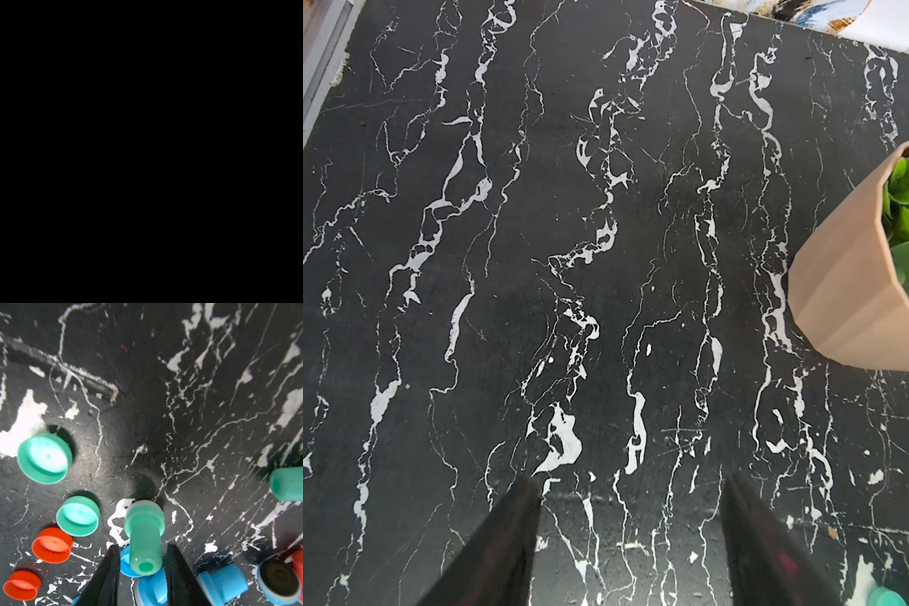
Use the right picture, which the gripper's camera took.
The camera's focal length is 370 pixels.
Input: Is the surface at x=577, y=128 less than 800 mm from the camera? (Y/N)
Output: Y.
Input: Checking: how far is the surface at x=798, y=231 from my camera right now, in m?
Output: About 0.307 m.
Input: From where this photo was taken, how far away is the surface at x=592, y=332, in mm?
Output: About 278 mm.
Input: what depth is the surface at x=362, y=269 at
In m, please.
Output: About 0.280 m.
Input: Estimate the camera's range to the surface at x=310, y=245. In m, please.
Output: About 0.282 m.
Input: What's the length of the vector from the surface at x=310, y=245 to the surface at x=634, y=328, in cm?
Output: About 24.1 cm.
